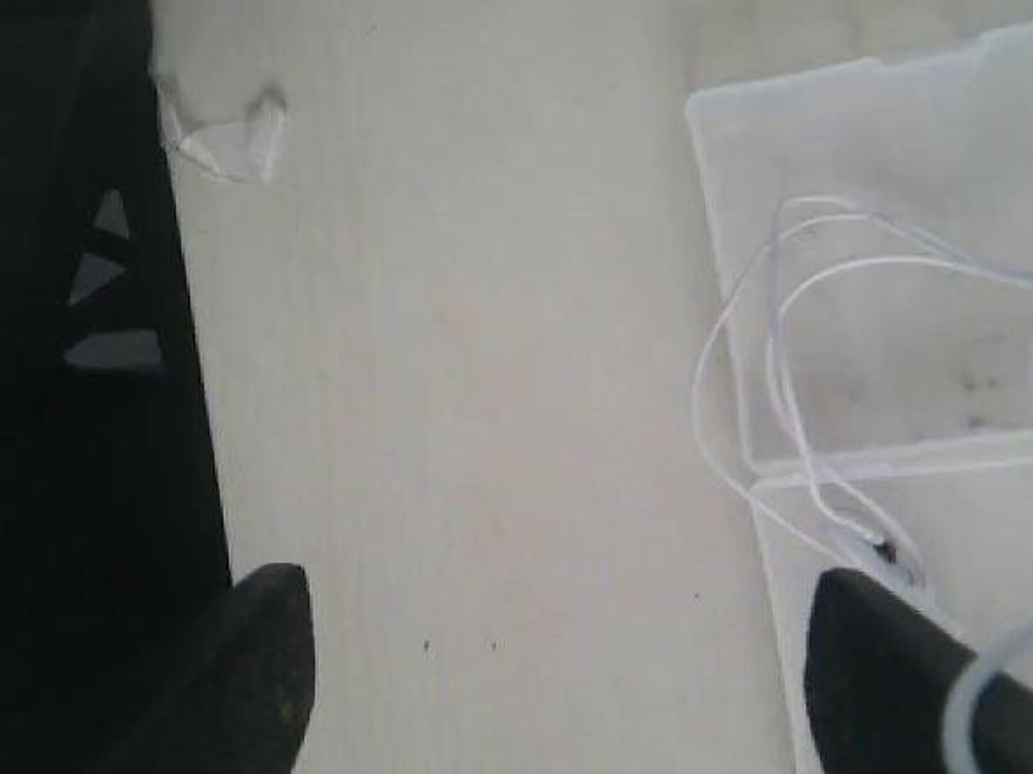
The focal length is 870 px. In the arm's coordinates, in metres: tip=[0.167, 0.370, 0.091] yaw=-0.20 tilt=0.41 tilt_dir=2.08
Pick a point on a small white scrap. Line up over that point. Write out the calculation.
Small white scrap: at (236, 150)
Spot straight below the gripper: (663, 496)
Gap right in the image ≈ -0.129 m
Gap up in the image ≈ 0.093 m
Image right, in the arm's axes = (cos(yaw), sin(yaw)) = (cos(-0.20), sin(-0.20)) = (0.980, -0.199)
Image up, in the arm's axes = (-sin(yaw), cos(yaw)) = (0.199, 0.980)
Move = gap right · image right + gap up · image up = -0.129 · (0.980, -0.199) + 0.093 · (0.199, 0.980) = (-0.108, 0.117) m
New position = tip + move = (0.167, 0.370) + (-0.108, 0.117) = (0.059, 0.487) m
Length of the move = √((-0.108)² + 0.117²) = 0.159 m
Lined up before moving (within 0.02 m)? 0.159 ≥ 0.02, so no
